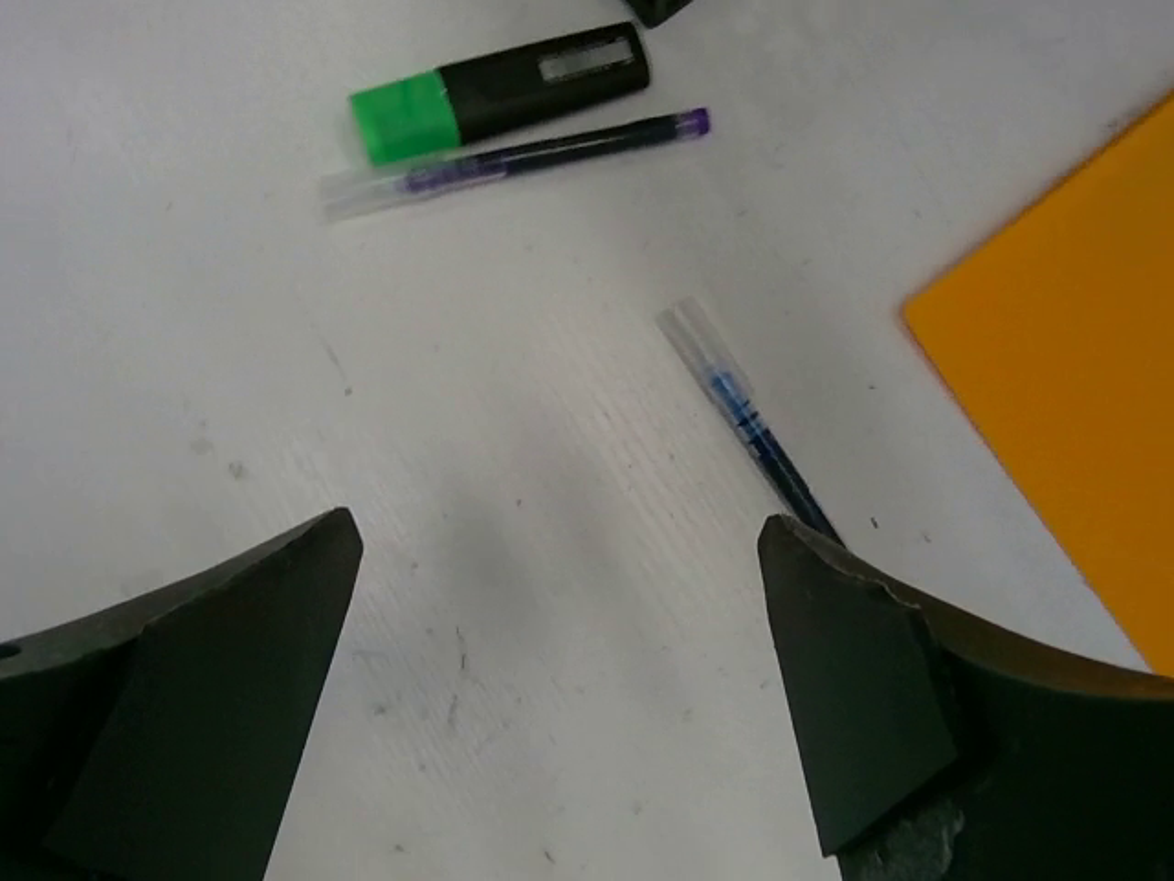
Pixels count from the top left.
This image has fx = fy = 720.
### To widen the gap between the purple pen @ (364, 193) and the blue pen @ (683, 322), which way in the picture should the purple pen @ (364, 193) be slid, left or right?
Left.

### If a pointer landed on the blue pen @ (683, 322) when it was meant for the purple pen @ (364, 193), which direction would correct it, left or right?
Left.

